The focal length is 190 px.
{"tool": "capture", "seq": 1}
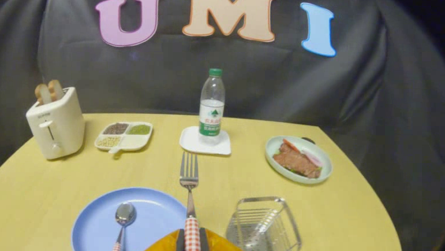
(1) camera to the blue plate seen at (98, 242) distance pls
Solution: 0.190 metres
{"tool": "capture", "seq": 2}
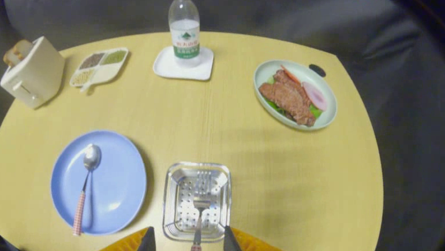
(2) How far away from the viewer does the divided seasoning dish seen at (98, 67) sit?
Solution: 0.405 metres
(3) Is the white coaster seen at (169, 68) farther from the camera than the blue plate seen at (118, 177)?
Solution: Yep
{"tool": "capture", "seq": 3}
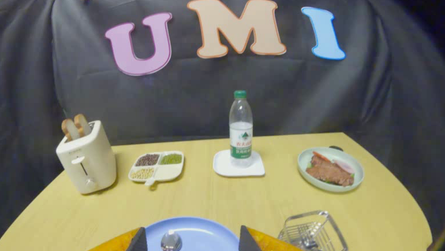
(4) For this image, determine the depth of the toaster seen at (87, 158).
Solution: 0.370 metres
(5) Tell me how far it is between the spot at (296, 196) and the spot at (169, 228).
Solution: 0.285 metres
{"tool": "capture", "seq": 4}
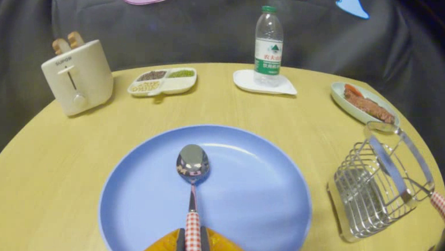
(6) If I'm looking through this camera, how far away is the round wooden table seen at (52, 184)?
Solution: 0.184 metres
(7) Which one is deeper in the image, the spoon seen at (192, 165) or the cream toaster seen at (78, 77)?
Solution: The cream toaster
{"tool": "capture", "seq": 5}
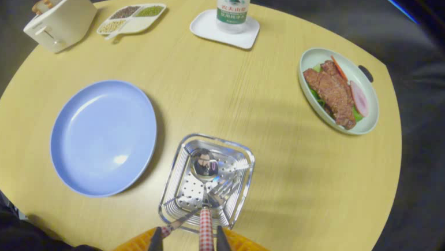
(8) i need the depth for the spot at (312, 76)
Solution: 0.305 metres
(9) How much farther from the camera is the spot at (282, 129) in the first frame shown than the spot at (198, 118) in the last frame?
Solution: 0.384 metres
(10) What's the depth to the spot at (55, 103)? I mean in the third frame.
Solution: 0.669 metres
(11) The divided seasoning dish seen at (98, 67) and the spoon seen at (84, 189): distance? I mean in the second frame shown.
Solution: 0.361 metres
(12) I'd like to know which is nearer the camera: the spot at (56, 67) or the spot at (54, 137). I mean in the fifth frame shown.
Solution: The spot at (54, 137)
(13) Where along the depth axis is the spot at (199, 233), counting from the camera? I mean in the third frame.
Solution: 0.279 metres
